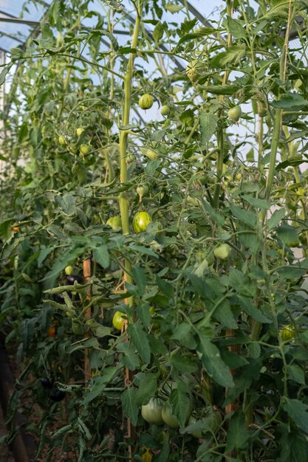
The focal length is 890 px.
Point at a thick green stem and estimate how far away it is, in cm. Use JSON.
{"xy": [273, 150], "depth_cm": 198.7}
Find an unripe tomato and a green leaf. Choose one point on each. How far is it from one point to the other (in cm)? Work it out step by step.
Unripe tomato: at (153, 411), depth ≈ 205.3 cm
Green leaf: at (214, 361), depth ≈ 168.0 cm
Offset across the image ≈ 20.6 cm
Depth offset = 205.3 − 168.0 = 37.3 cm
Distance = √(offset across the image² + depth offset²) = √(20.6² + 37.3²) = 42.6 cm
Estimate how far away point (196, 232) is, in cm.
217.9
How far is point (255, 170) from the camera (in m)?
2.120
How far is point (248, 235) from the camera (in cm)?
184.3
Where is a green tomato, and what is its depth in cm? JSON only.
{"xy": [205, 423], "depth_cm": 190.5}
